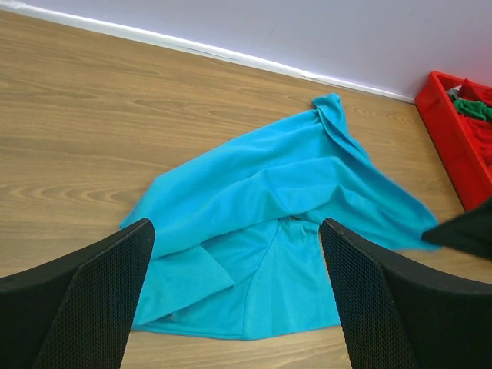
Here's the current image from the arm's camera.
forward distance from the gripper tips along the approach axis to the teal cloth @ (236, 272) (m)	0.081
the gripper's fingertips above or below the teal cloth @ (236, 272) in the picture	above
